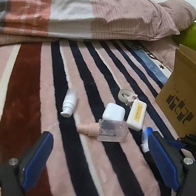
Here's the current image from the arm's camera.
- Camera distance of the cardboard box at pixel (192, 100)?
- 25.9 centimetres
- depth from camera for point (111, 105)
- 29.7 centimetres
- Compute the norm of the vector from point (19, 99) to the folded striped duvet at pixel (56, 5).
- 37.6 centimetres
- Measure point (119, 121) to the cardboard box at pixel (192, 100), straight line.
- 17.4 centimetres
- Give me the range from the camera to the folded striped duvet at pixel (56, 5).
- 40.8 centimetres
